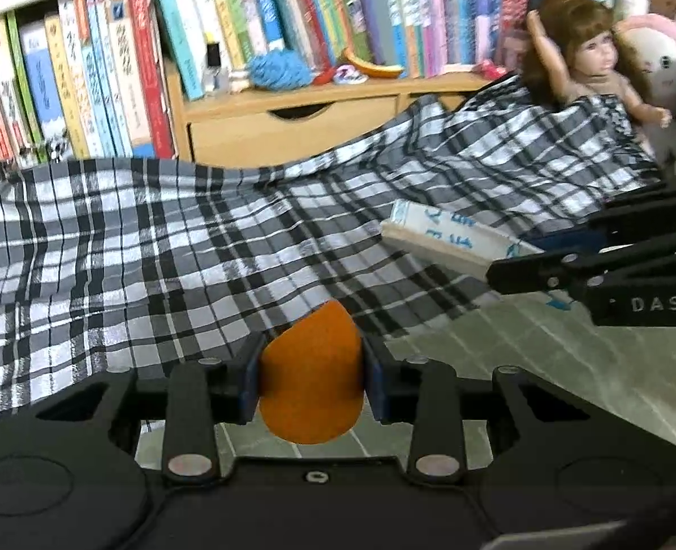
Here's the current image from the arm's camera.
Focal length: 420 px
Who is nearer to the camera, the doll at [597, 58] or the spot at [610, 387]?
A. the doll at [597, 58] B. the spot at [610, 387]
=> B
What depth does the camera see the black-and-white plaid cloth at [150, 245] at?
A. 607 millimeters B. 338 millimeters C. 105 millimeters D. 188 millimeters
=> B
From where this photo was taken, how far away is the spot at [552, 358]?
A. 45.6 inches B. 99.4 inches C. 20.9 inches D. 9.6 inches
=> D
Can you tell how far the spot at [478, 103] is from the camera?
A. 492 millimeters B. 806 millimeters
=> A
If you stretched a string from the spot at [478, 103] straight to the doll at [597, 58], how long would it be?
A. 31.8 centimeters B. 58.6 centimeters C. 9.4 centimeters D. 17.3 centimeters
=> D
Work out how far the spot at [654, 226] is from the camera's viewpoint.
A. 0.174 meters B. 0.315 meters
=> A
